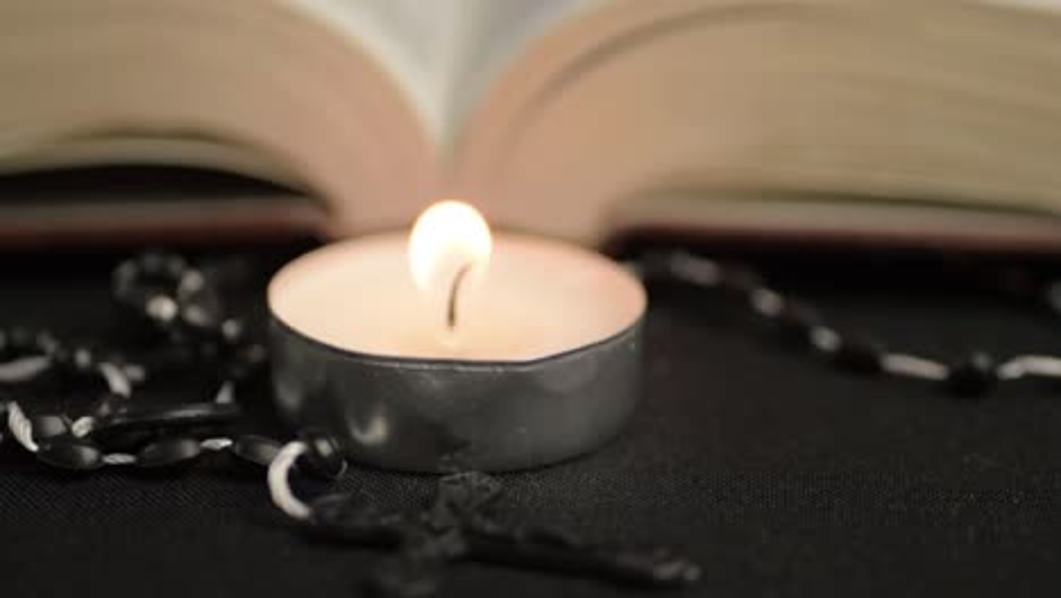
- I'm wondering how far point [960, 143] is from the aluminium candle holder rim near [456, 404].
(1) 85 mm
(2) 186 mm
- 1
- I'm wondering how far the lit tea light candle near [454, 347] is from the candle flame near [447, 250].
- 14 mm
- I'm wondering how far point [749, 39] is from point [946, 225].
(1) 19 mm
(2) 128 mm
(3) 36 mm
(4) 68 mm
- 3
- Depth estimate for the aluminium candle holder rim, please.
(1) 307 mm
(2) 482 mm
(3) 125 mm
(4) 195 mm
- 4
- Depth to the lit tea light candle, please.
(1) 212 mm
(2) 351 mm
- 1
